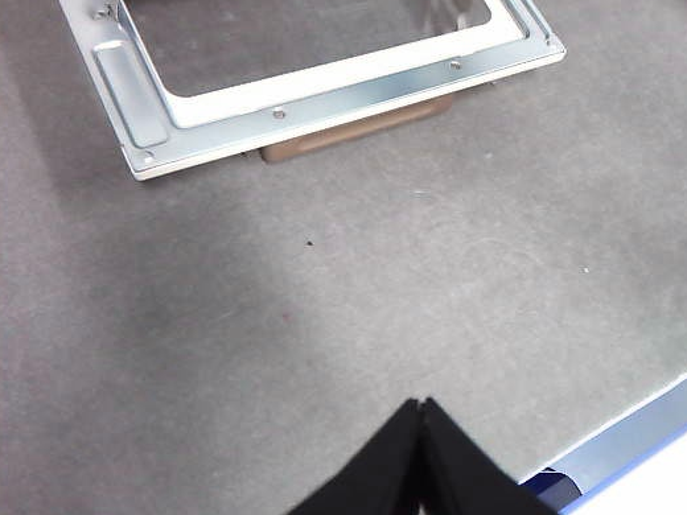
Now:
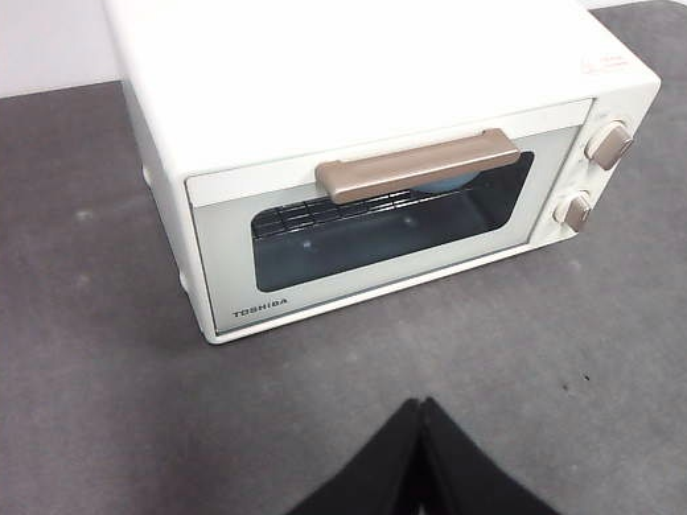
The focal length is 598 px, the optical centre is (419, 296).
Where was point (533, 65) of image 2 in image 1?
out of view
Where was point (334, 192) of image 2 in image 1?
out of view
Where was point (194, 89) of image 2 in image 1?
out of view
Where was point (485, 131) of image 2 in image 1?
out of view
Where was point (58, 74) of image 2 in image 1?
out of view
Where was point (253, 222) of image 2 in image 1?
out of view
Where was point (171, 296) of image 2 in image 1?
out of view
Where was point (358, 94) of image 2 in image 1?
out of view
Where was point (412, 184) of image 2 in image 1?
out of view
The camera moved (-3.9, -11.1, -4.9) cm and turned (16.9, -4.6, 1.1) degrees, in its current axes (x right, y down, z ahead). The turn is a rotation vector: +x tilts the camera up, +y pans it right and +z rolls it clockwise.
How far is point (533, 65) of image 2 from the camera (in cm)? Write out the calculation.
Match in image 1: out of view, so can't triangulate
Depth: about 43.8 cm
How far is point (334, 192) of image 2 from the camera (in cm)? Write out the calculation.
Match in image 1: out of view, so can't triangulate
Depth: about 35.8 cm
